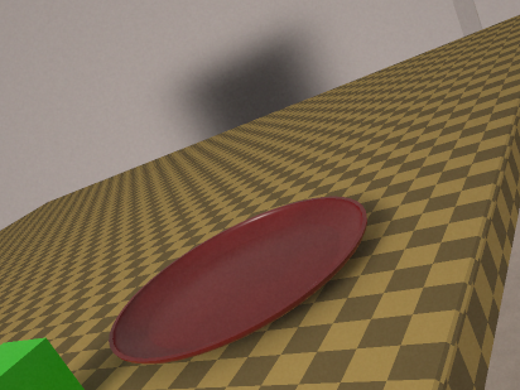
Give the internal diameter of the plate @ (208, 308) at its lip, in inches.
5.4 in
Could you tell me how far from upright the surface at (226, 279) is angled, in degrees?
90 degrees
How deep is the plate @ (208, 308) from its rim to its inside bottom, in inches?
0.3 in
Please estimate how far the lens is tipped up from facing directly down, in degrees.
76 degrees
